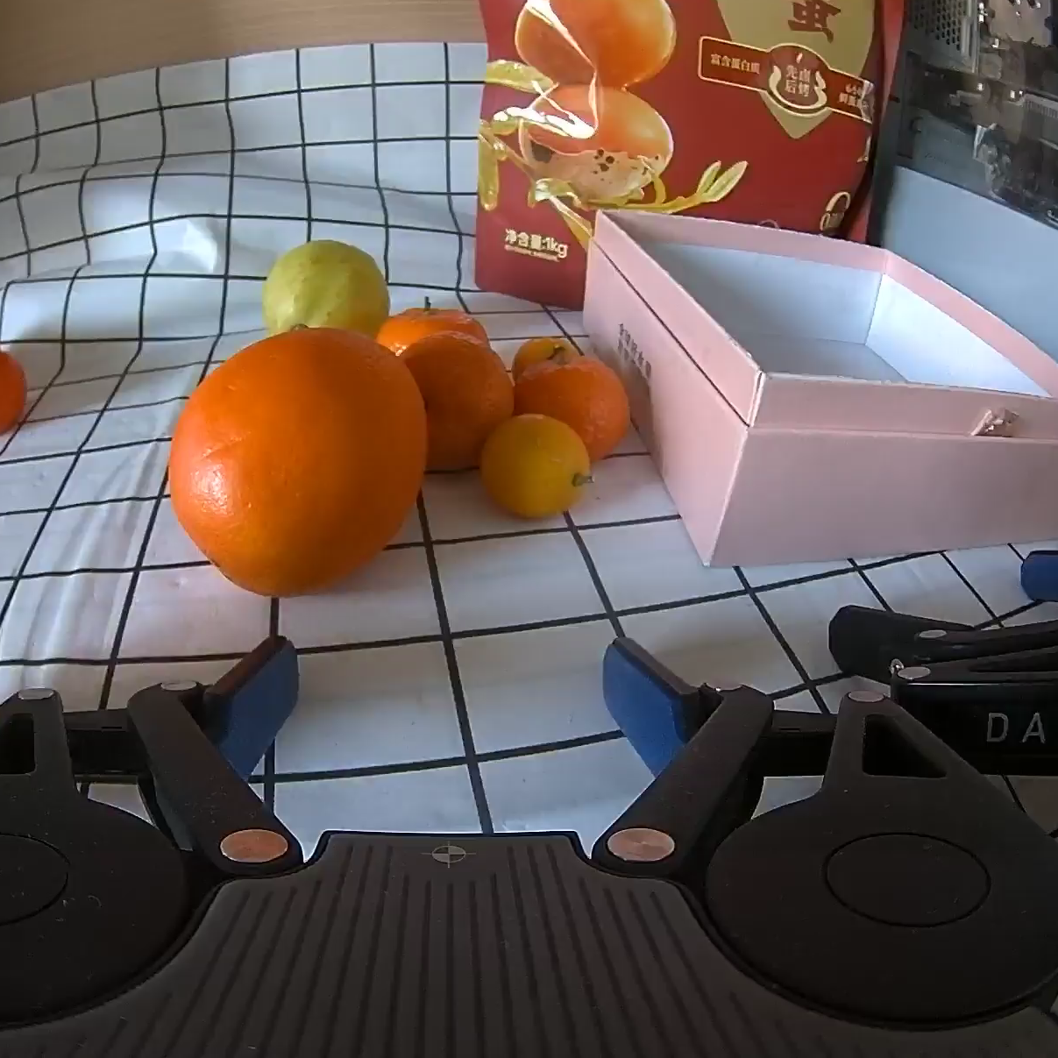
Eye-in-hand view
Prompt: If air were blown at the big orange at (295, 470) from the photo's middle outward, which way would the big orange at (295, 470) be pushed, left or right?
(A) left (B) right
Response: A

Prompt: Were both items moved onto the same ray from the camera without changing their distances, which would be the occluded one, the yellow-green fruit at (324, 280) or the big orange at (295, 470)?
(A) the yellow-green fruit (B) the big orange
Response: A

Prompt: Does reaching the big orange at (295, 470) with the camera take a longer move than reaching the yellow-green fruit at (324, 280)?
(A) no (B) yes
Response: A

Prompt: If this photo were flipped upside down, would the yellow-green fruit at (324, 280) appear below the big orange at (295, 470)?
(A) yes (B) no
Response: A

